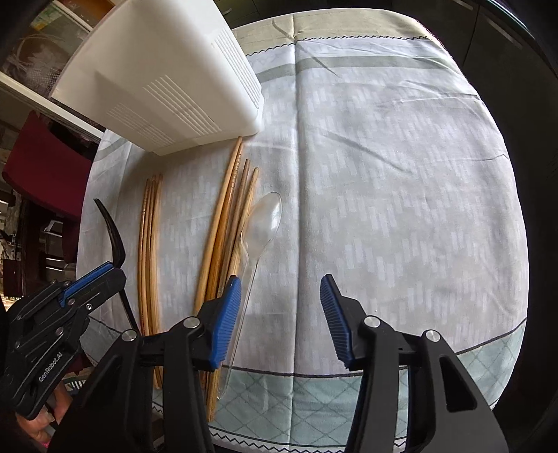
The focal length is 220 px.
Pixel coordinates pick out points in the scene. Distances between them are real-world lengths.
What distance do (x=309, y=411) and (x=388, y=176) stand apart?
192 mm

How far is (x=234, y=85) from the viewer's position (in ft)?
0.397

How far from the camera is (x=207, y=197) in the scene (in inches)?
7.16

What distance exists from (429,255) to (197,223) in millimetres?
186

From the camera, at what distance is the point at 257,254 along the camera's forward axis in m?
0.159

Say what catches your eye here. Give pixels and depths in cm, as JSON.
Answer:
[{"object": "tablecloth", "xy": [401, 174], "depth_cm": 13.7}, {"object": "spoon", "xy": [260, 227], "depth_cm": 16.2}]

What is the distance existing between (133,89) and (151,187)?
12.4 cm

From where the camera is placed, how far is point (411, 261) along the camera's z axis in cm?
12.6

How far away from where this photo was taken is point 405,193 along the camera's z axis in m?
0.134

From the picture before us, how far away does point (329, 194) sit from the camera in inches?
5.91

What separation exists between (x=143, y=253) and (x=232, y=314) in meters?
0.152

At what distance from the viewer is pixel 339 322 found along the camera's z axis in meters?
0.079

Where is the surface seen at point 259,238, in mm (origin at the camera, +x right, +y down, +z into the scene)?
(-13, 6, 160)

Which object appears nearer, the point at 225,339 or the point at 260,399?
the point at 225,339

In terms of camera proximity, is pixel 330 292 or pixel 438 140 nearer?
pixel 330 292

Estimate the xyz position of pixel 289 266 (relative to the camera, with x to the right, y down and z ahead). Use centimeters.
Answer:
(0.9, 2.6, 15.0)

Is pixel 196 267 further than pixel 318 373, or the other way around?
pixel 196 267

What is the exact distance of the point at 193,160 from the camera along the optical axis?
195mm
